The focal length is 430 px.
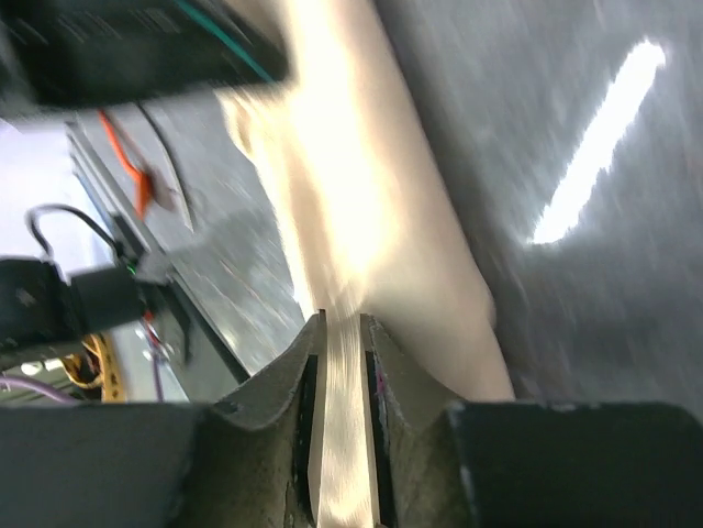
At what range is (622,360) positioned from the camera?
0.347ft

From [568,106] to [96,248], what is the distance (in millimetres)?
696

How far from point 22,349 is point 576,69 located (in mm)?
405

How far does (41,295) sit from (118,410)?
15.52 inches

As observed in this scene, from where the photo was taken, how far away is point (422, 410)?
0.233 ft

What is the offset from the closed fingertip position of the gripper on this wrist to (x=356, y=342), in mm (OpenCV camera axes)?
(4, 7, 4)

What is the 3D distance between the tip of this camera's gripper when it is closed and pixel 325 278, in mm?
21

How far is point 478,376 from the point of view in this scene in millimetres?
121

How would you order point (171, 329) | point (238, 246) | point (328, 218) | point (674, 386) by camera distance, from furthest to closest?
point (171, 329) > point (238, 246) > point (328, 218) > point (674, 386)

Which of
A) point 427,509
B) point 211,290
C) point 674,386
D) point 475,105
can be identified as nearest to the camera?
point 427,509

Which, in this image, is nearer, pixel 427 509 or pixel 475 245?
pixel 427 509

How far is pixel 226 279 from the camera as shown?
287 millimetres

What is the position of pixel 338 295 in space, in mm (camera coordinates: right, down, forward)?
(-4, 11, 159)

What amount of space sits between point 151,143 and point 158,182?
3.0 cm

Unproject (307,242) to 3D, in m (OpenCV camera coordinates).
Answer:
(-0.016, -0.008, 0.162)

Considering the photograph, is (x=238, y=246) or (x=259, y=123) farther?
(x=238, y=246)

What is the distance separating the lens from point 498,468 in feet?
0.103

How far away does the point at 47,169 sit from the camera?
0.602 metres

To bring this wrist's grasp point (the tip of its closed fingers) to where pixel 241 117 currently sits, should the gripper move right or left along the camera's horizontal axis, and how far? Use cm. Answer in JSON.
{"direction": "left", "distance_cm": 4.2}

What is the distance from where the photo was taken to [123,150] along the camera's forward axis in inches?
15.82

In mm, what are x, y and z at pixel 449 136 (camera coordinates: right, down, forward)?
(30, -38, 128)

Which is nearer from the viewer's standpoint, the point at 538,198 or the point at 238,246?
the point at 538,198

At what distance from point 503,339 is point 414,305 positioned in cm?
3.0

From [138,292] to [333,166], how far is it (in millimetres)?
333

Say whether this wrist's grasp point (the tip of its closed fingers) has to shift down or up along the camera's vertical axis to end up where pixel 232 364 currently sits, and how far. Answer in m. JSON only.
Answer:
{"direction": "down", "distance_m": 0.055}

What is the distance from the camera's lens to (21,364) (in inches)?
13.51

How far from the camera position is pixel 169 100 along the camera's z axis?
0.475 feet
